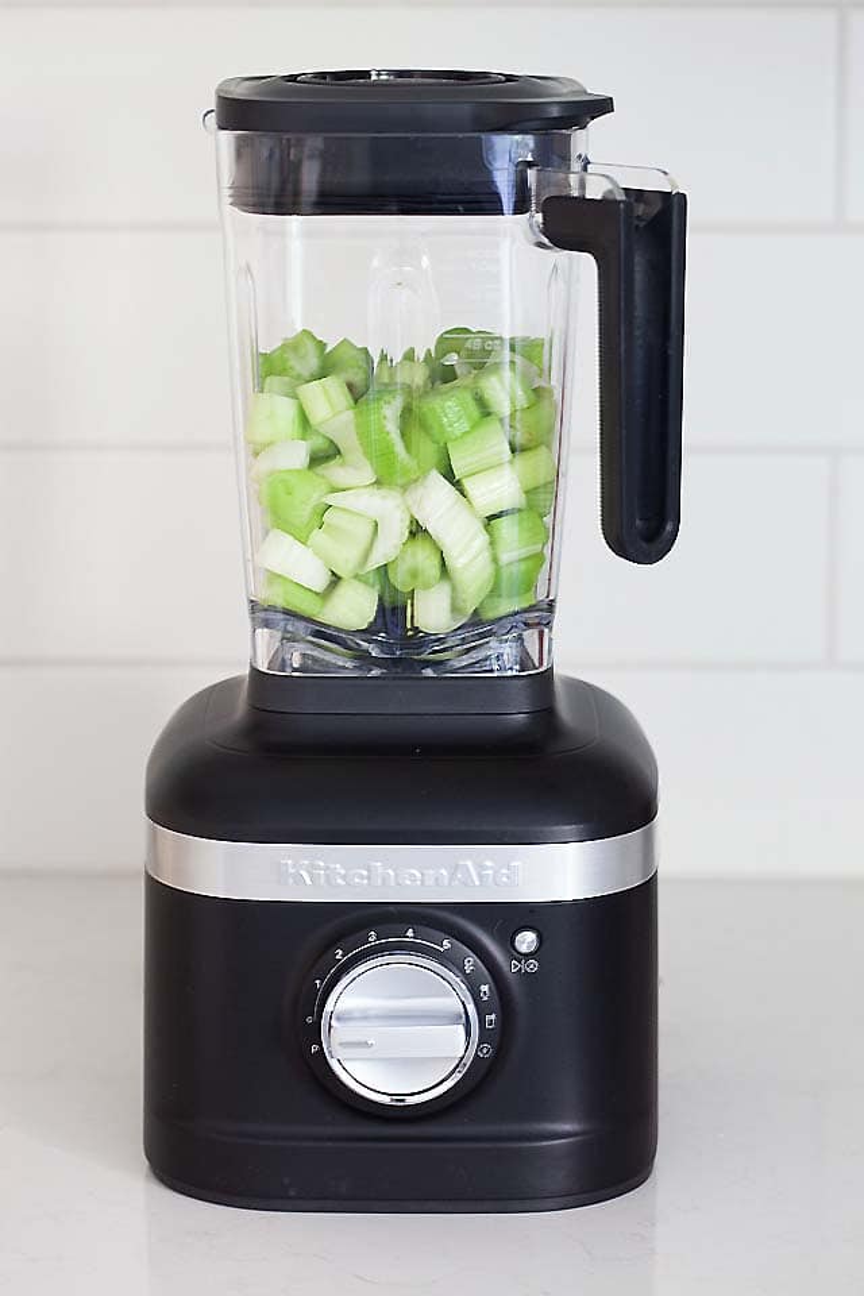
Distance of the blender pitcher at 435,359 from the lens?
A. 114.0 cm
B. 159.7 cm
A.
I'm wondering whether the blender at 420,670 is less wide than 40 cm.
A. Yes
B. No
A.
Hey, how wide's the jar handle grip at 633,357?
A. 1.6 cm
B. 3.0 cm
B.
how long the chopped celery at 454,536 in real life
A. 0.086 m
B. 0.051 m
B.
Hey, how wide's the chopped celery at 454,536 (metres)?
0.018 m
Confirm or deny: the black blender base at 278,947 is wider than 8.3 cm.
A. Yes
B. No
A.
